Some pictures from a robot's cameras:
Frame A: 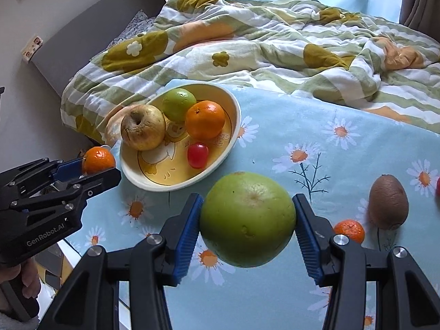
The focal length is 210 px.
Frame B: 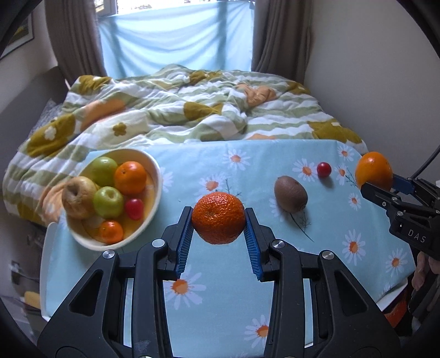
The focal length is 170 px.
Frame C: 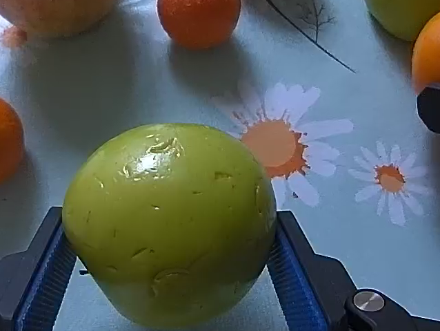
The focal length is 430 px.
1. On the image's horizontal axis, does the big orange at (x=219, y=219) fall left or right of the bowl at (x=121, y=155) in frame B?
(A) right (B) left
(A) right
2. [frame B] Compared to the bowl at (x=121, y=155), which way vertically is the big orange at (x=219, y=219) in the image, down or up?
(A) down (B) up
(A) down
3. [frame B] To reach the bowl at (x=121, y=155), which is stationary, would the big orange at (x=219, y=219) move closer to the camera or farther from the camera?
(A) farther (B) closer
(A) farther
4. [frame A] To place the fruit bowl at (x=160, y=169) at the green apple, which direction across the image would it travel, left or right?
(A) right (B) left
(A) right
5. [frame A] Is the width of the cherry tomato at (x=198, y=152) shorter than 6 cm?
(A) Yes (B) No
(A) Yes
